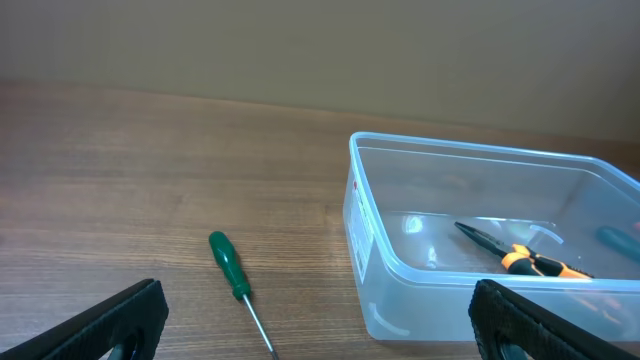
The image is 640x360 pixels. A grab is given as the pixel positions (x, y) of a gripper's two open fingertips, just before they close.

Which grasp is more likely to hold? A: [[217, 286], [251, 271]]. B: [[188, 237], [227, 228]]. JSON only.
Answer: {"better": "A", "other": "misses"}

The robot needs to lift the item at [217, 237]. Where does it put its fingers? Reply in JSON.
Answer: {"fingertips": [[208, 277], [250, 262]]}

